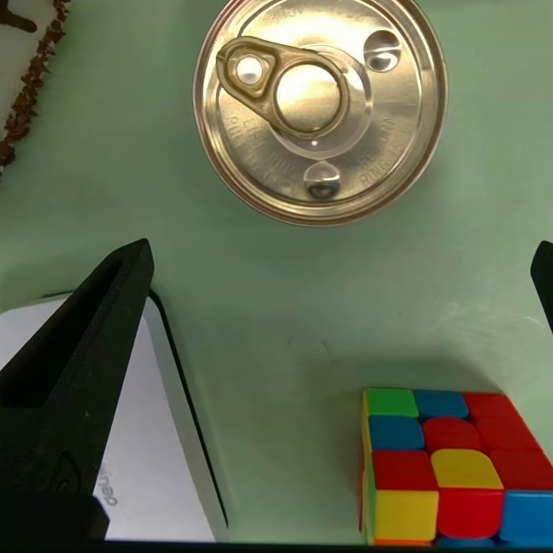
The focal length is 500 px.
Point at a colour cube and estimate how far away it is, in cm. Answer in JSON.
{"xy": [462, 486], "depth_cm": 14.3}
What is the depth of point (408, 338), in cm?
18.8
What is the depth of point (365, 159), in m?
0.136
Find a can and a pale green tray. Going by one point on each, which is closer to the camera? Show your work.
Can: at (322, 71), depth ≈ 12.9 cm
Pale green tray: at (383, 302), depth ≈ 18.4 cm
Comparison: 12.9 < 18.4
Closer to the camera: can
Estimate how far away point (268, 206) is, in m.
0.141
